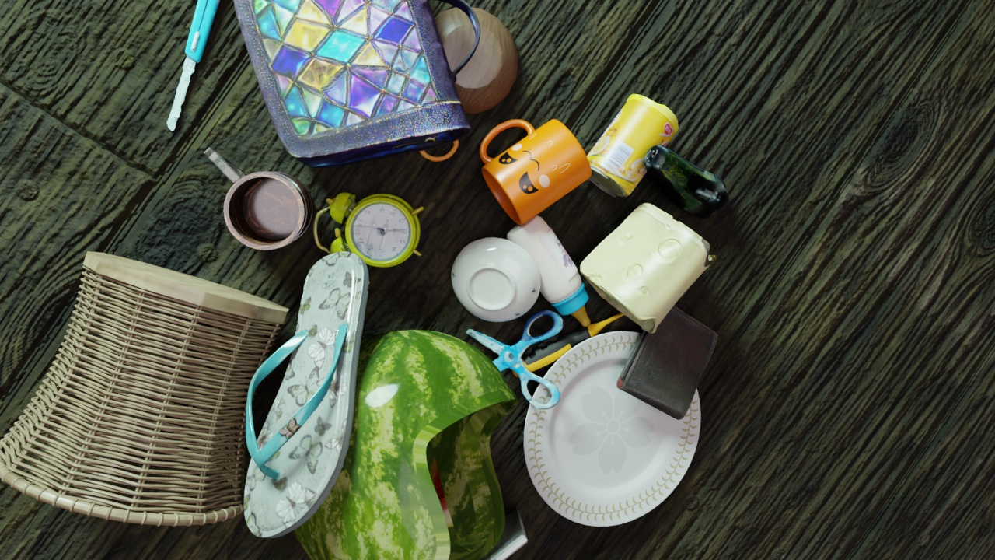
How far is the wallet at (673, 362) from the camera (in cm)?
86.3
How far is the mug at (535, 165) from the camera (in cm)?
79.8
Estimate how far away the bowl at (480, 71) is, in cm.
78.6
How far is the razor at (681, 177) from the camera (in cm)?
81.6
